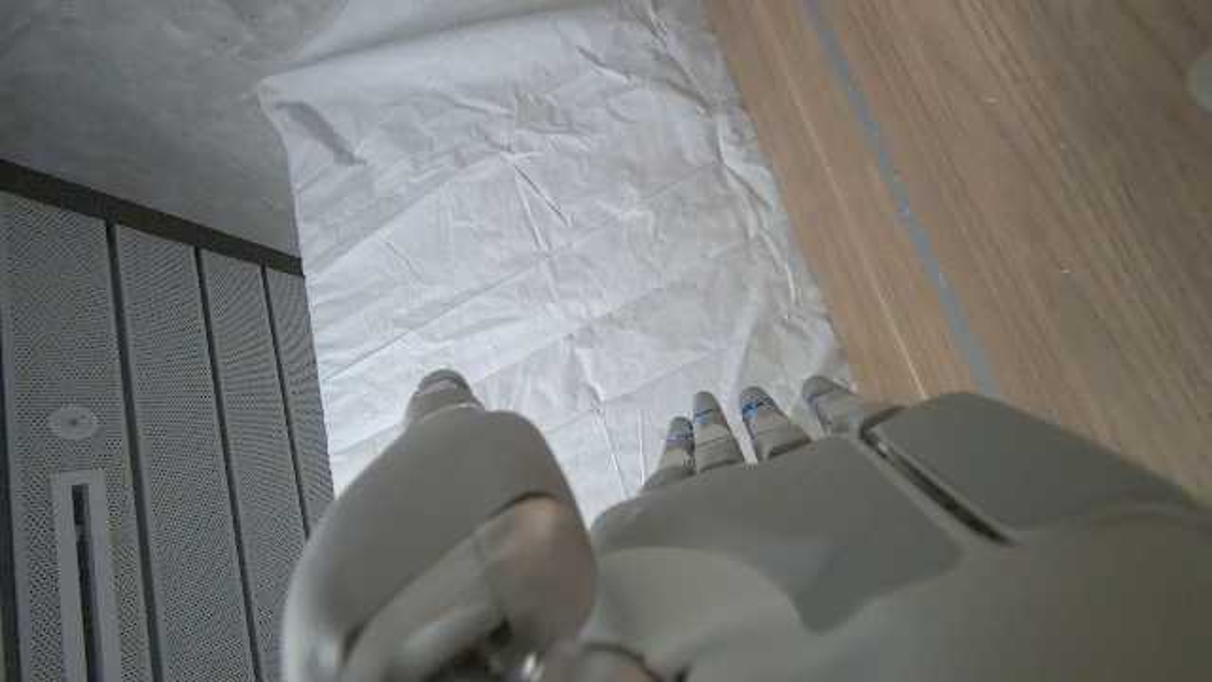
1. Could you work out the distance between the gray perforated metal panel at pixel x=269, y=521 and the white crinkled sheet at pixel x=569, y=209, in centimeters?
131.7
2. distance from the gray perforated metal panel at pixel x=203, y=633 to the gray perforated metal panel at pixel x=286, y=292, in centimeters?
103.8
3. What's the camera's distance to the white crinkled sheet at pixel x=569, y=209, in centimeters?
65.5
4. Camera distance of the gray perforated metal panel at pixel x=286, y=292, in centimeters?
158.5
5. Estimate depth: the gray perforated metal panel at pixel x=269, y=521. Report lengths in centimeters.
126.8
